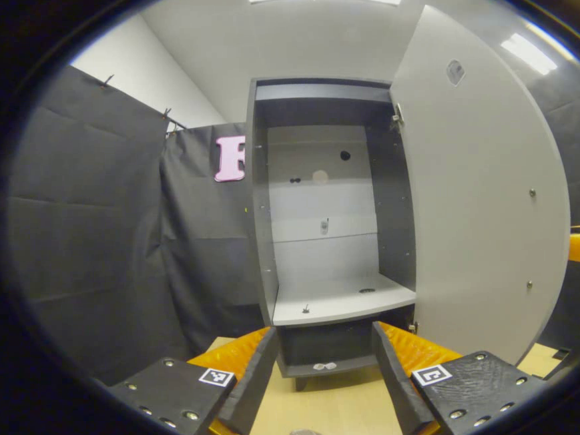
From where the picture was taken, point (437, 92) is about 28 centimeters away.
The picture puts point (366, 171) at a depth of 74 centimeters.
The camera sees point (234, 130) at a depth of 133 centimeters.
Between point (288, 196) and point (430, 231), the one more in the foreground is point (430, 231).
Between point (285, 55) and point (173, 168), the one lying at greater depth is point (285, 55).
